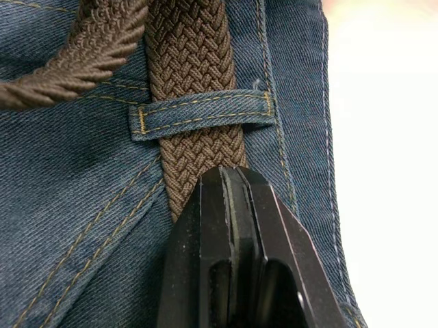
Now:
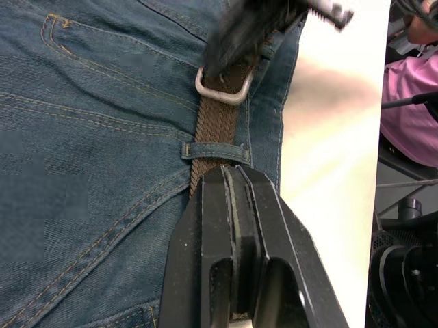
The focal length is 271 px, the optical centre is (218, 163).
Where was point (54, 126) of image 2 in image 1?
out of view
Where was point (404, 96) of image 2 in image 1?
out of view
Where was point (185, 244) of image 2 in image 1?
on the gripper
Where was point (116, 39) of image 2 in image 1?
out of view
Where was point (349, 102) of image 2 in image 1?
out of view
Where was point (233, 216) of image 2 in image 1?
on the gripper
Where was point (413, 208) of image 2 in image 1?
out of view
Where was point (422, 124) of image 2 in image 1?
out of view
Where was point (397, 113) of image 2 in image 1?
out of view
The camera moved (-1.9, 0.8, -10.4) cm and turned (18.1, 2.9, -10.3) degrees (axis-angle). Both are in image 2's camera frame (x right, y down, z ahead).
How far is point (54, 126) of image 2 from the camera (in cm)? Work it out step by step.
Same point in image 1: out of view, so can't triangulate
Depth: about 16.1 cm
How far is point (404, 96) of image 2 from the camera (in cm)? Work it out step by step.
Same point in image 1: out of view, so can't triangulate
Depth: about 84.6 cm
